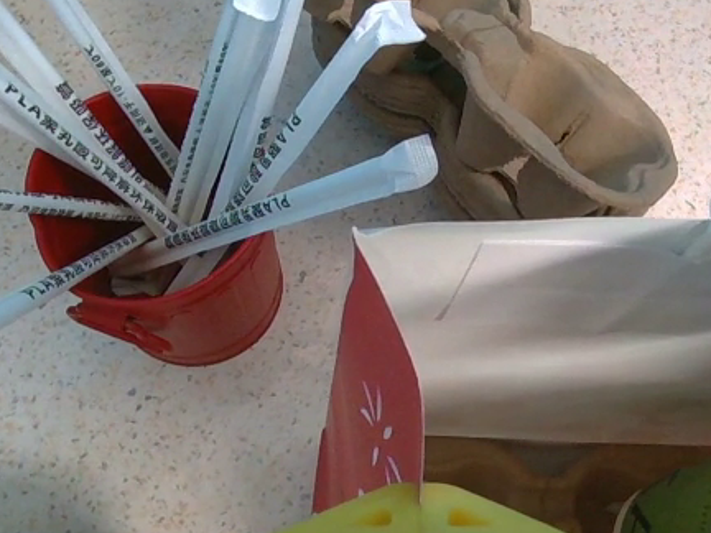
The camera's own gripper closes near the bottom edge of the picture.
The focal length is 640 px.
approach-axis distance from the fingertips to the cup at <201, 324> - 0.17 metres
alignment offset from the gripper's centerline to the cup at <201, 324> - left: 0.09 metres, then down: 0.07 metres
